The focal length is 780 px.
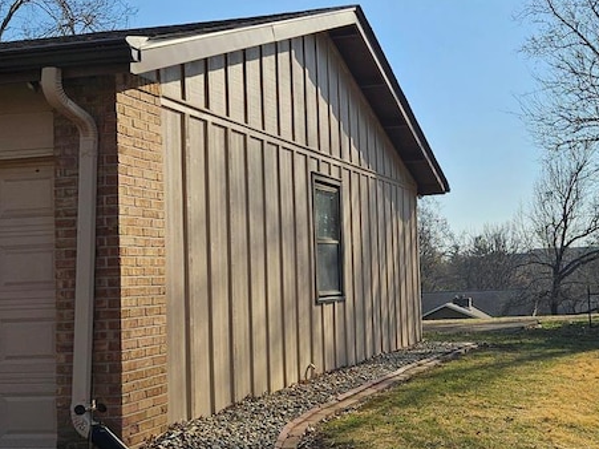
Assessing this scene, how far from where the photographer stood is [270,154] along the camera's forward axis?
841cm

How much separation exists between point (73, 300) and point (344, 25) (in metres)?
5.74

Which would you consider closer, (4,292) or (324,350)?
(4,292)

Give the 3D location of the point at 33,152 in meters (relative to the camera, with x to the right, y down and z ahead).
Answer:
(-1.87, -0.52, 6.04)

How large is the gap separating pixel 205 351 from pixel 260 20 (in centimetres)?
382

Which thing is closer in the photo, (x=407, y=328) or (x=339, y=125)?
(x=339, y=125)

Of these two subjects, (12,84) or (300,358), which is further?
(300,358)

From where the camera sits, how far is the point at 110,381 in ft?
18.7

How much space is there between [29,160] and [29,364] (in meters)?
1.50

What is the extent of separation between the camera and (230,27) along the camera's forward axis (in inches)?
318

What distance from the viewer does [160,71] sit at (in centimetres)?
643

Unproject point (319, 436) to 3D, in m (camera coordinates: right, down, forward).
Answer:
(0.18, 1.72, 6.40)

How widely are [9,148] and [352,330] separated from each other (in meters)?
5.72

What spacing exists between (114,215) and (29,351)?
4.11 ft

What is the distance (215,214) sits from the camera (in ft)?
23.8

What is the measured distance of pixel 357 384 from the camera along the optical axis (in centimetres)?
876

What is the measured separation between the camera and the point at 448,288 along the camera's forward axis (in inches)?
2117

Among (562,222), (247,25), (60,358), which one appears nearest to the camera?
(60,358)

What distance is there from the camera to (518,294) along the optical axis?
43.1 m

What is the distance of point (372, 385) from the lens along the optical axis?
8.63m

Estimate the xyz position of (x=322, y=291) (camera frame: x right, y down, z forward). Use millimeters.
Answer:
(302, 824, 9693)

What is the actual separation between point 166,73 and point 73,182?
1.26 m

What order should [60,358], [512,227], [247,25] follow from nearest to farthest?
1. [60,358]
2. [247,25]
3. [512,227]
